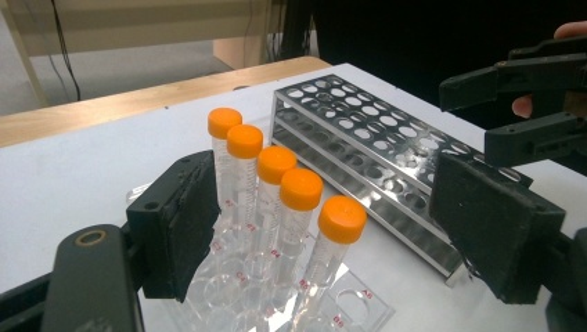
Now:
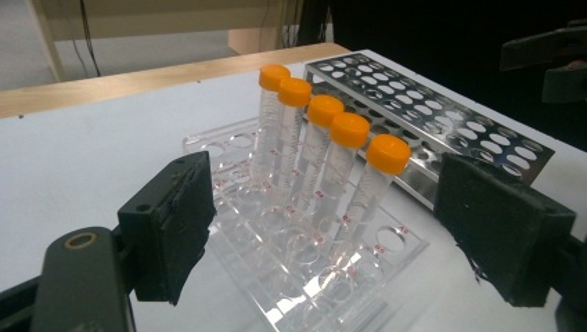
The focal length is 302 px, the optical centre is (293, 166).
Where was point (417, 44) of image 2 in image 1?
[400, 52]
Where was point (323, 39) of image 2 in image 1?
[307, 47]
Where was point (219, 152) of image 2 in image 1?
hidden
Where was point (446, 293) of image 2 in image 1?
out of view
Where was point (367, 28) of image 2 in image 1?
[350, 36]
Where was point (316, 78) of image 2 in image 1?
[286, 104]
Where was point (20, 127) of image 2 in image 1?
out of view
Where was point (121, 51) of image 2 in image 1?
[102, 64]
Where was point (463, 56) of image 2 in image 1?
[445, 63]
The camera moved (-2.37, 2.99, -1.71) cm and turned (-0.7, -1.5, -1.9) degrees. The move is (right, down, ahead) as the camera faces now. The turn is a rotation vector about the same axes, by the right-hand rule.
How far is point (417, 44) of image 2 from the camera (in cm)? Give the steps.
Match in image 1: (400, 52)
Lens distortion: small
With the camera's turn undone = (400, 52) rotated by (0.7, 1.5, 1.9) degrees = (413, 50)
Shift in y = 50 - 44 = 6 px, too small to triangulate
Depth ≈ 119.9 cm
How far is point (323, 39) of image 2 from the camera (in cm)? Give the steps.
Match in image 1: (307, 47)
Lens distortion: small
With the camera's turn undone = (307, 47) rotated by (0.7, 1.5, 1.9) degrees = (319, 43)
Shift in x = 319 - 323 = -4 px, too small to triangulate
Depth ≈ 159.8 cm
